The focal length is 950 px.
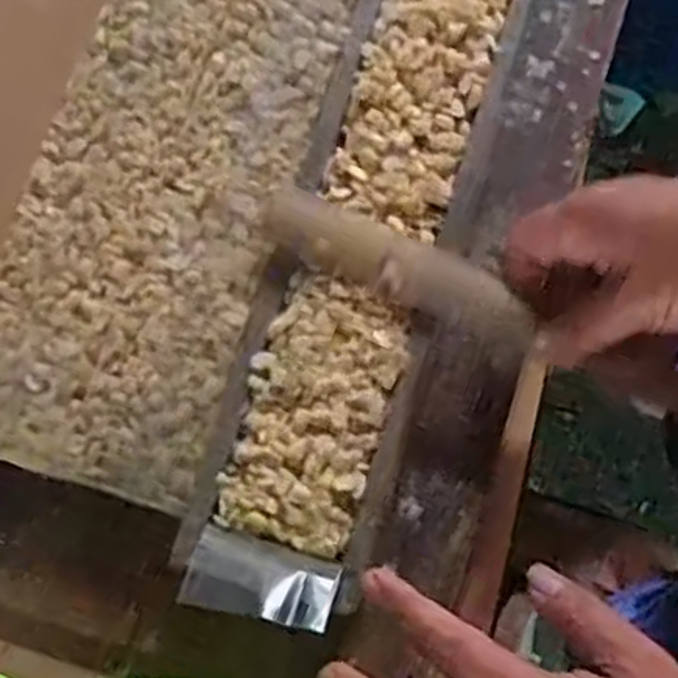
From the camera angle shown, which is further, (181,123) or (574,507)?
(574,507)

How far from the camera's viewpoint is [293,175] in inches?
18.67

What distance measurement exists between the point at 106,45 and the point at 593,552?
93.3 cm

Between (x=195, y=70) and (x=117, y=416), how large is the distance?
0.179 metres

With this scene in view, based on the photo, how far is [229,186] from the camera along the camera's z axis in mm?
475

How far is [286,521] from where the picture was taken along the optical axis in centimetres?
43.8

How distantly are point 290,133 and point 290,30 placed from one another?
56 mm

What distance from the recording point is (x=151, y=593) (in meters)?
0.479

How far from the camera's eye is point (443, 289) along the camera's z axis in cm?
44.6

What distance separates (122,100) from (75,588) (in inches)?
9.63

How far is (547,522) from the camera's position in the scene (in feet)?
3.964

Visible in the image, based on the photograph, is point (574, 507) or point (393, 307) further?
point (574, 507)

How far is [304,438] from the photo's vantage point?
1.461ft

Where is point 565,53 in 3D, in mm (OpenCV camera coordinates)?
(126, -159, 515)

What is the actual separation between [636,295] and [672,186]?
1.98 inches

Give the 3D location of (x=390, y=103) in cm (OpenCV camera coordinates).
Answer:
(2.7, -11.9, 47.7)

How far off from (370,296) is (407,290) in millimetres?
18

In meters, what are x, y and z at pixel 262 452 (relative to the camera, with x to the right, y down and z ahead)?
(-0.035, 0.052, 0.446)

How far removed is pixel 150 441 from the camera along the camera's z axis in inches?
17.89

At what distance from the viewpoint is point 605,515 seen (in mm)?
1212
